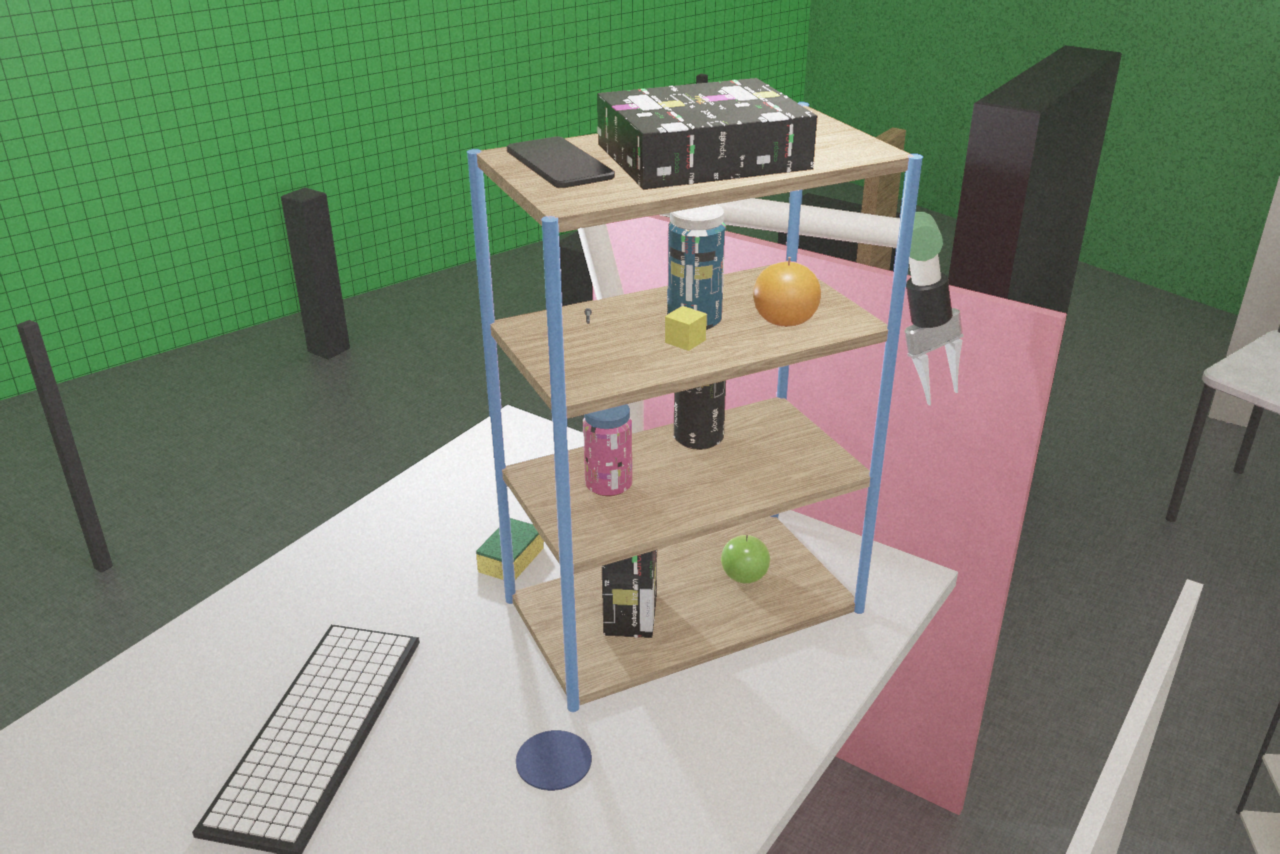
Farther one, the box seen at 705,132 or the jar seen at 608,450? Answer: Farther: the jar
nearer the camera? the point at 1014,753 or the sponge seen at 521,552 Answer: Pretty sure it's the sponge seen at 521,552.
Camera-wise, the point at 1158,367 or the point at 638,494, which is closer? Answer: The point at 638,494 is in front.
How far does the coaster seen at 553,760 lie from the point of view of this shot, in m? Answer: The coaster seen at 553,760 sits about 1.38 metres away.
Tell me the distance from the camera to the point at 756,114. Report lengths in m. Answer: Depth: 1.21 metres.
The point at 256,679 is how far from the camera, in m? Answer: About 1.50 metres from the camera.
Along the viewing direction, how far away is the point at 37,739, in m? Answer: Approximately 1.42 metres.
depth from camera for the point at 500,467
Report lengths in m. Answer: Close to 1.51 metres.
